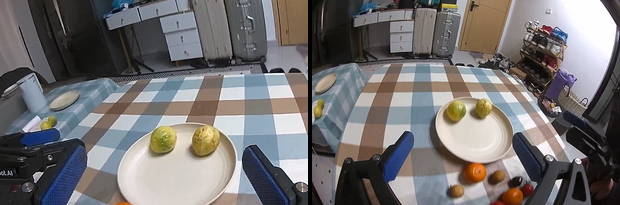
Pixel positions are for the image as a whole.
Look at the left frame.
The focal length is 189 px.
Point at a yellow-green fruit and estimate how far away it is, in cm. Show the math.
Position in the image: (163, 140)
Edge pixels: (161, 154), (164, 126)
Apparent size = sqrt((164 - 161)^2 + (154 - 126)^2) = 28 px
Real size: about 5.4 cm
Depth = focal length * real size / apparent size = 189 * 5.4 / 28 = 36.5 cm
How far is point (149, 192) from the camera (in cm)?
27.7
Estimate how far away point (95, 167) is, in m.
0.359
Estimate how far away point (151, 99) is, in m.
0.567
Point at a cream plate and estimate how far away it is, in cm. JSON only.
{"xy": [174, 192], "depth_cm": 26.6}
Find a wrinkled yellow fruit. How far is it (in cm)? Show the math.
Position in the image: (205, 140)
Edge pixels: (192, 135), (217, 147)
Apparent size = sqrt((217 - 192)^2 + (147 - 135)^2) = 28 px
Real size: about 4.7 cm
Depth = focal length * real size / apparent size = 189 * 4.7 / 28 = 31.7 cm
